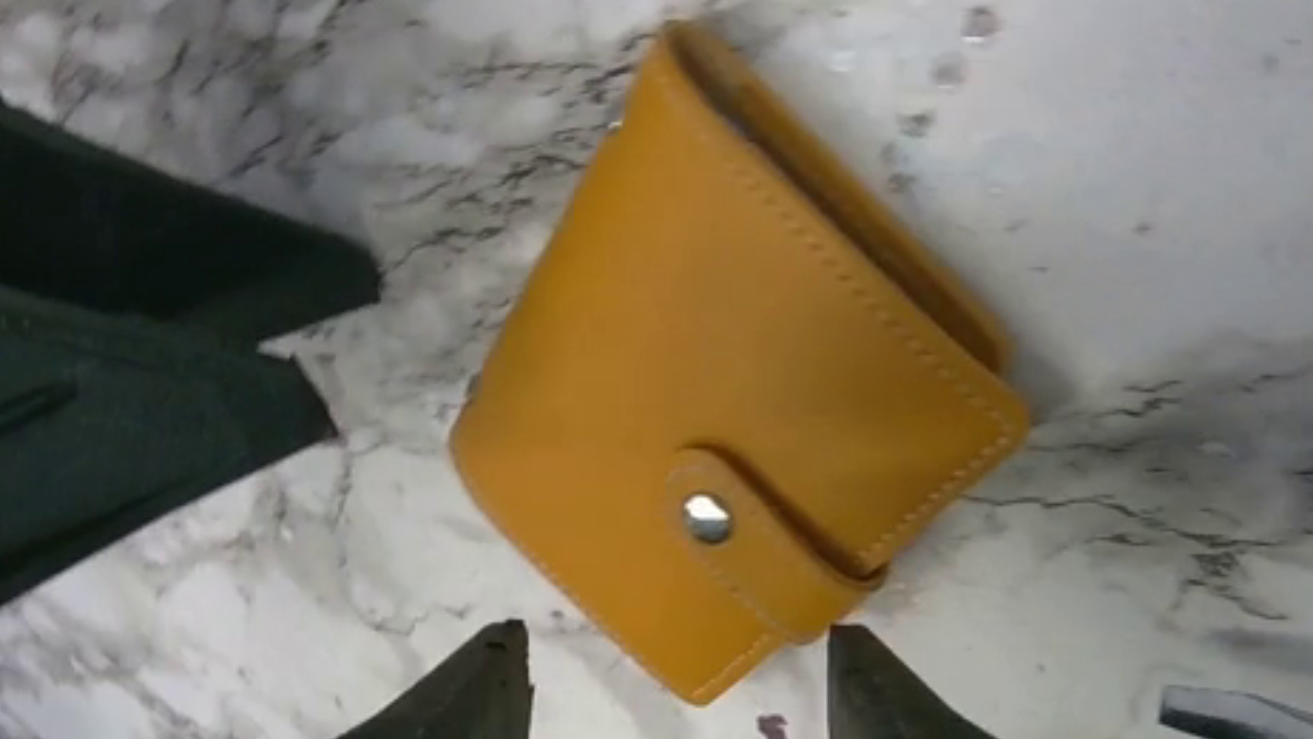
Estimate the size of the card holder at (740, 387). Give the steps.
Physical span ~ 7.8 cm
Edge pixels: (557, 231), (888, 563)
Apparent span = sqrt((888 - 557)**2 + (563 - 231)**2) = 469 px
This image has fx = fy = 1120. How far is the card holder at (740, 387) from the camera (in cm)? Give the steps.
Distance = focal length * physical span / apparent span = 1120 * 7.8 / 469 = 18.6 cm
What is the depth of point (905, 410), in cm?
16.2
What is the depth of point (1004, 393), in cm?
15.5
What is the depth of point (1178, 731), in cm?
17.6
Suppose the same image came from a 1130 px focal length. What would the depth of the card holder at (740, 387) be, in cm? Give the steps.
Distance = focal length * physical span / apparent span = 1130 * 7.8 / 469 = 18.8 cm
